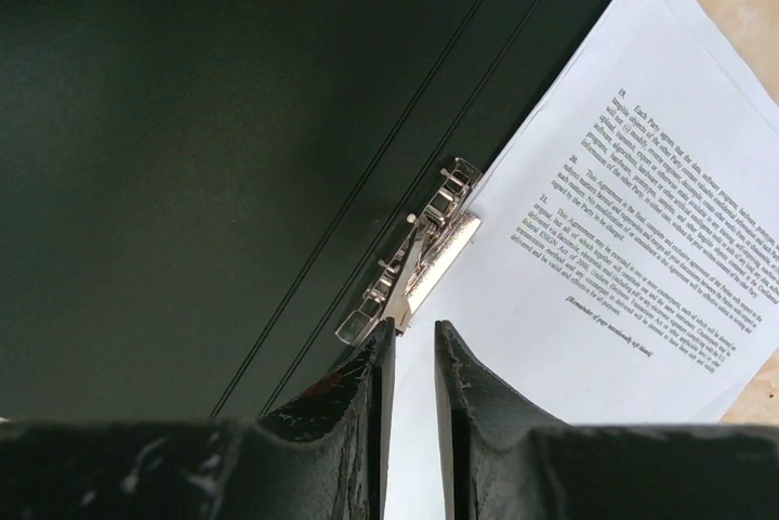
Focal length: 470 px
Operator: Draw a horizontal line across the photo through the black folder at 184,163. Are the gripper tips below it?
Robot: Yes.
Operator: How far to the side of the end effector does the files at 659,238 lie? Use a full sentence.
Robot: The side offset from the fingertips to the files at 659,238 works out to 12.3 cm right.
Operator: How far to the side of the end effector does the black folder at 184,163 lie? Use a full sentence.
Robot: The side offset from the fingertips to the black folder at 184,163 works out to 9.1 cm left.
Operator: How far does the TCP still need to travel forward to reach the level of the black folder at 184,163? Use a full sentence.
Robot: Counting only the direction the gripper points, the black folder at 184,163 is ahead of the jaw tips by 6.8 cm.
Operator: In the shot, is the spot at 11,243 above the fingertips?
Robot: Yes.
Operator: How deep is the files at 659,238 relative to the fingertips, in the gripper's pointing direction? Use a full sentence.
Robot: The files at 659,238 lies ahead of the gripper tips, along the gripper axis, by 8.2 cm.
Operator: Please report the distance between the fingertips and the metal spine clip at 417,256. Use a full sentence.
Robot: The metal spine clip at 417,256 is located 6.6 cm from the end effector's fingertips.
